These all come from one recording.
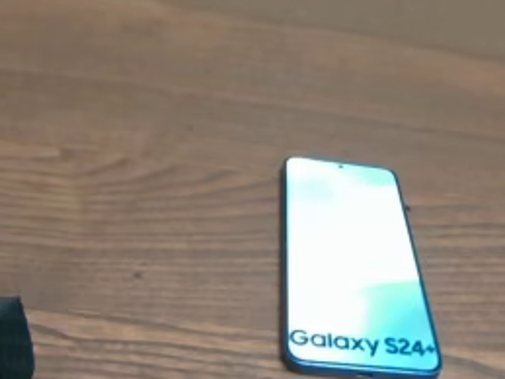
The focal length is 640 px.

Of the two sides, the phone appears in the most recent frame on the right.
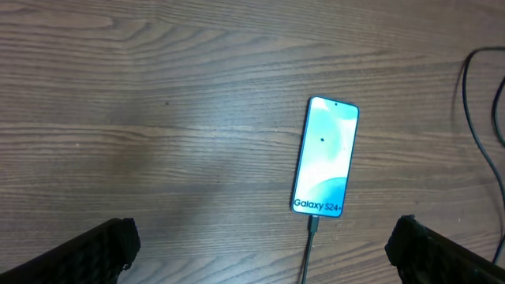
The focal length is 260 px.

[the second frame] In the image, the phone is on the right.
